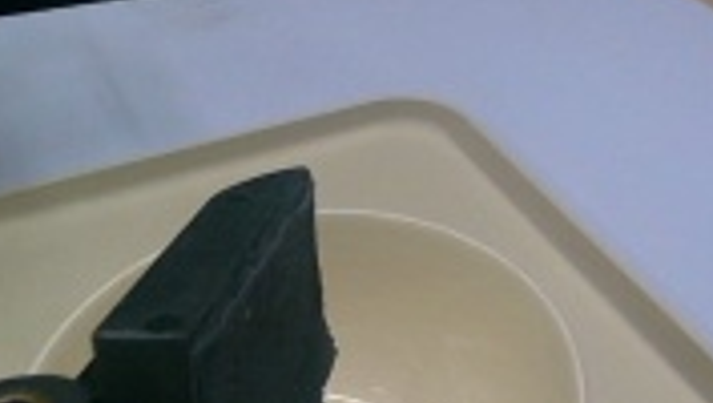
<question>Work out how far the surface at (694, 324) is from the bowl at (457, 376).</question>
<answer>I get 9.8 cm.</answer>
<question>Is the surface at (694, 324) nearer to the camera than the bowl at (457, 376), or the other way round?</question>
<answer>The bowl at (457, 376) is closest.</answer>
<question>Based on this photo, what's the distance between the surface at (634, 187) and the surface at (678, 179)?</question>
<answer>That's roughly 2.1 cm.</answer>
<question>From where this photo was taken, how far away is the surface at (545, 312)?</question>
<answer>Its depth is about 21.1 cm.</answer>
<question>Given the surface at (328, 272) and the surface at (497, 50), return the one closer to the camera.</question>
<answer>the surface at (328, 272)</answer>
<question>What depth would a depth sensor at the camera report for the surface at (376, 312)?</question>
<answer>It's roughly 25.7 cm from the lens.</answer>
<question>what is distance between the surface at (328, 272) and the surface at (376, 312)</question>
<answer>It comes to 1.8 cm.</answer>
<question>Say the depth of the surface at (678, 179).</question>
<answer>I'd say 35.9 cm.</answer>
